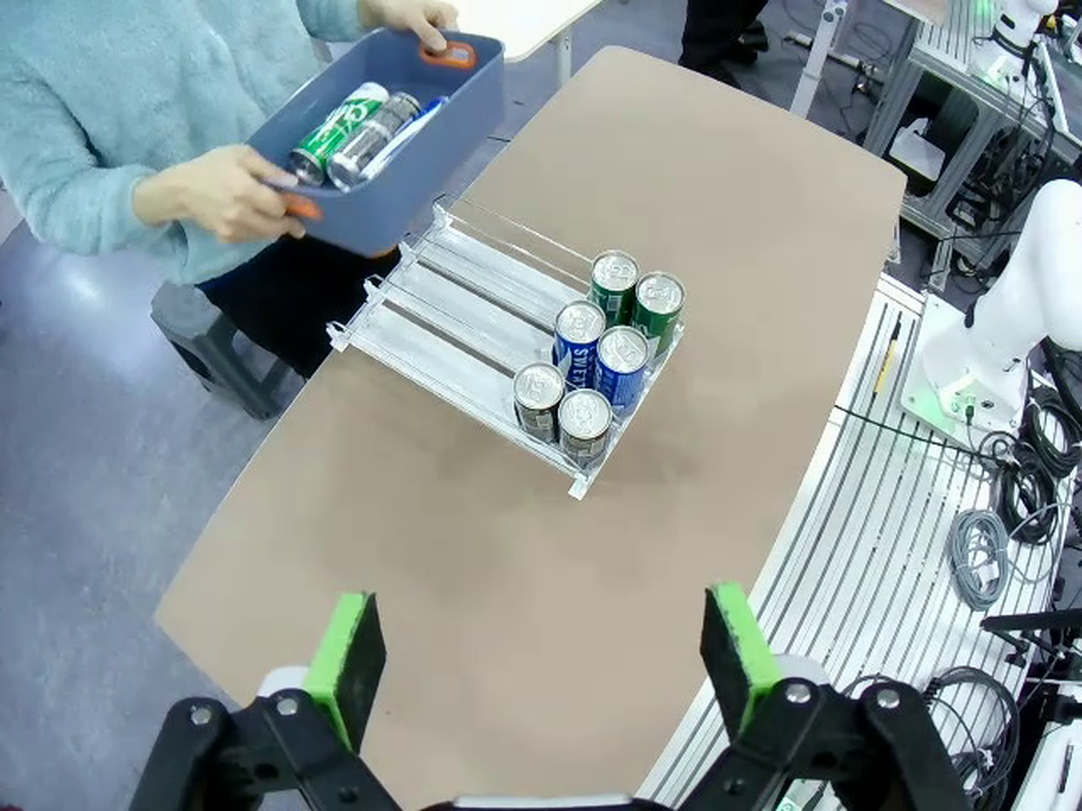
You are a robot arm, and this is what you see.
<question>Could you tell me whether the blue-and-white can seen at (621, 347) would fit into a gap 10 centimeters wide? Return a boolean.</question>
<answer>True</answer>
